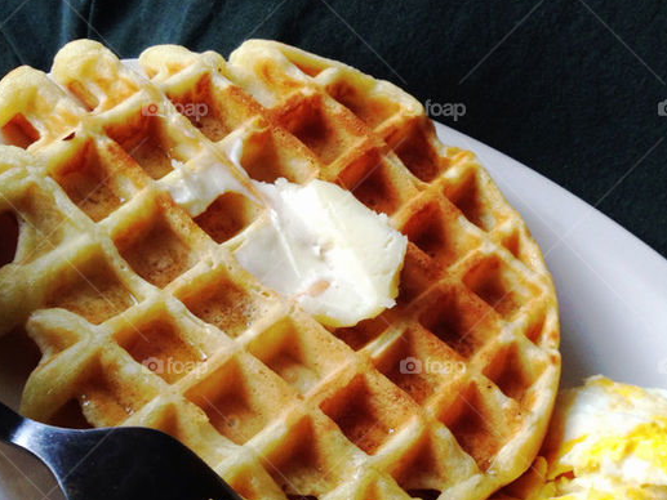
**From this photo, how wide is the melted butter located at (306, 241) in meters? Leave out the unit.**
0.029

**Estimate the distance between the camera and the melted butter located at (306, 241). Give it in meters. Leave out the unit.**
0.328

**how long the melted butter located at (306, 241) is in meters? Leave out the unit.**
0.063

